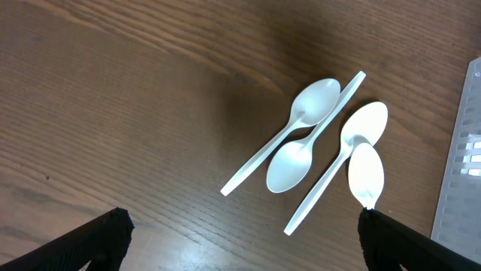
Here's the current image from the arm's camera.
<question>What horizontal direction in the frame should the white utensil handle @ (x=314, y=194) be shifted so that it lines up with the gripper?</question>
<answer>Left</answer>
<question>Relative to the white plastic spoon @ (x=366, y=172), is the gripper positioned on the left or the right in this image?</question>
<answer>Left</answer>
